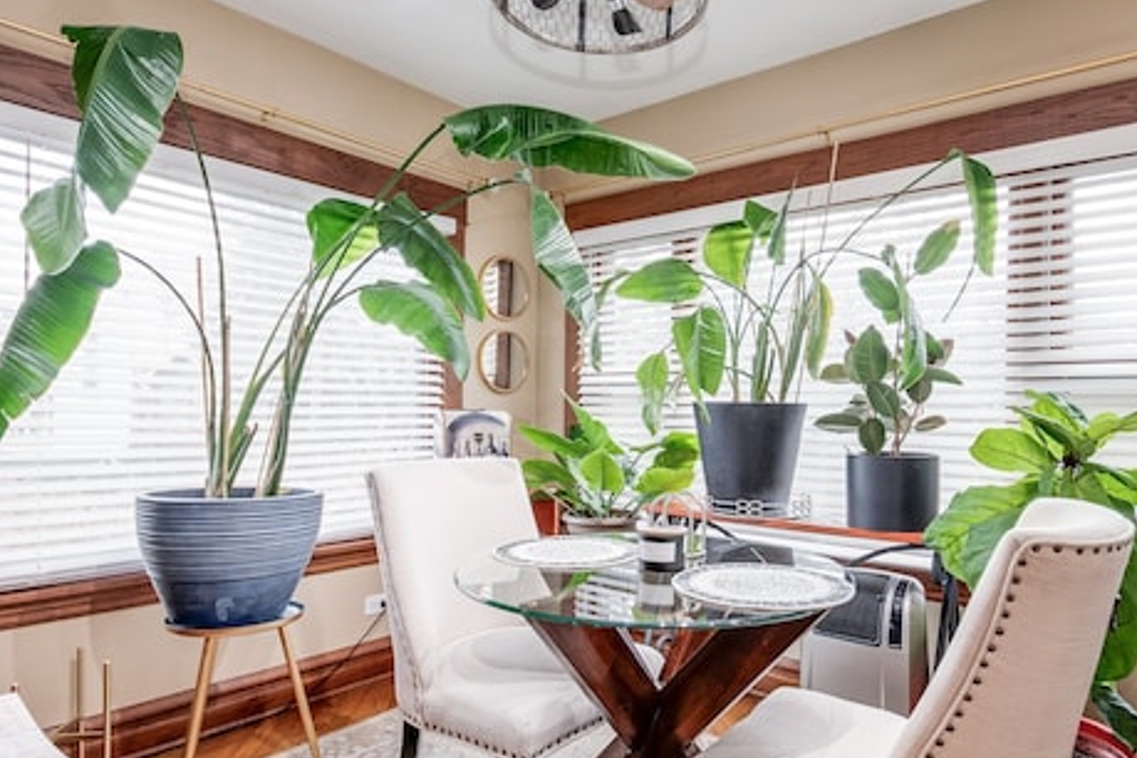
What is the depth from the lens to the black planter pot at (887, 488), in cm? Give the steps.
Opposite edges: (845, 492), (940, 492)
True span parallel to the image plane: about 29.8 cm
Span in pixels = 940 - 845 = 95 px
Focal length: about 720 px
Distance = focal length * true span / span in pixels = 720 * 29.8 / 95 = 225.9 cm
